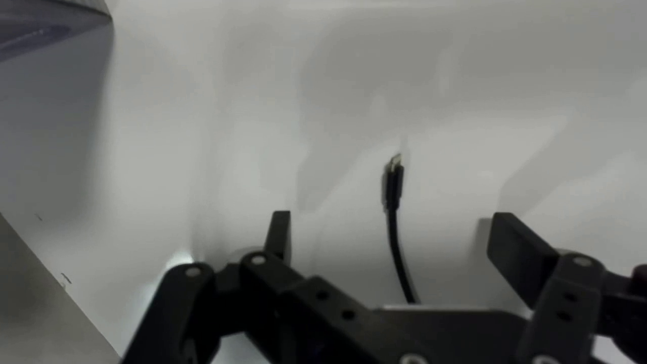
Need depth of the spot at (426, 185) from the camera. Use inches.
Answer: The spot at (426, 185) appears at a camera distance of 7in.
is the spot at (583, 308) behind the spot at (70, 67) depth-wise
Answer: No.
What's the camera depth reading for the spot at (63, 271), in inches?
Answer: In this image, the depth of the spot at (63, 271) is roughly 8in.
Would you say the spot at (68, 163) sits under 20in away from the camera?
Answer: Yes.
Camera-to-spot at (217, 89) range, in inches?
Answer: In camera coordinates, the spot at (217, 89) has a depth of 6in.
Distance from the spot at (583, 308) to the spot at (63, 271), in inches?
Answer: The segment joining the spot at (63, 271) and the spot at (583, 308) has a length of 9in.
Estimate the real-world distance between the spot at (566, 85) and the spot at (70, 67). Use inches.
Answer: The estimated distance from the spot at (70, 67) to the spot at (566, 85) is 8in.
